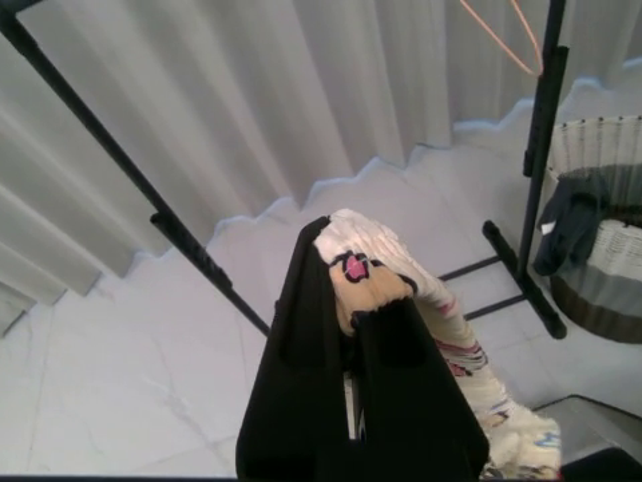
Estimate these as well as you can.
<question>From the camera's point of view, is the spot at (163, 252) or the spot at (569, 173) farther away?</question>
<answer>The spot at (163, 252)</answer>
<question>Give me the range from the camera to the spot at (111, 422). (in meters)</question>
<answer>1.37 m</answer>
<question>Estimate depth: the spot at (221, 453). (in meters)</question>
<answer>1.23 m</answer>
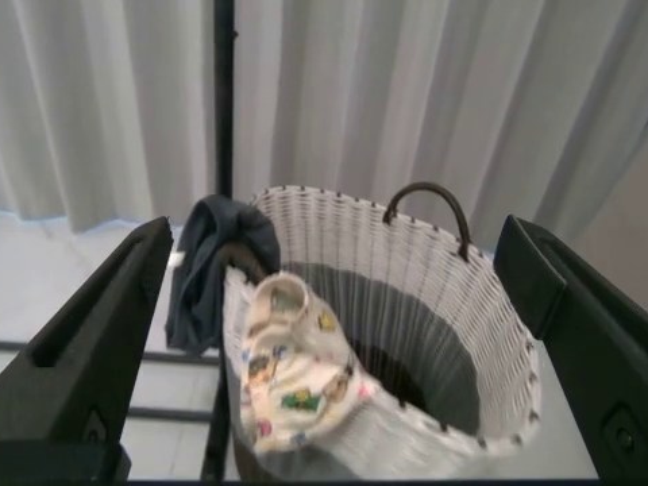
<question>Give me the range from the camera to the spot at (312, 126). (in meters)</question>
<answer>1.23 m</answer>
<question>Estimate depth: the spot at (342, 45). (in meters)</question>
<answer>1.12 m</answer>
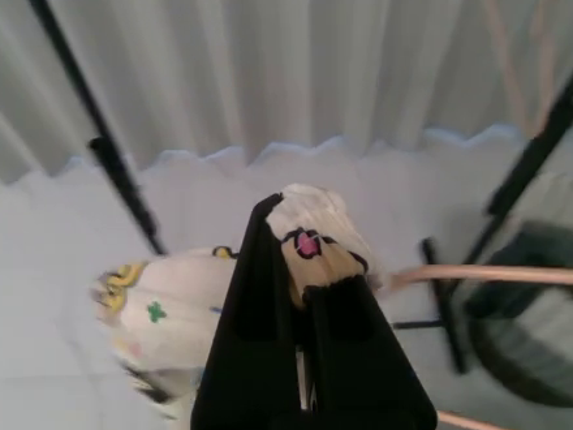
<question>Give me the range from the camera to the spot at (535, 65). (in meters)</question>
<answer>1.37 m</answer>
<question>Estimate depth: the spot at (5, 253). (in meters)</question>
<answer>1.38 m</answer>
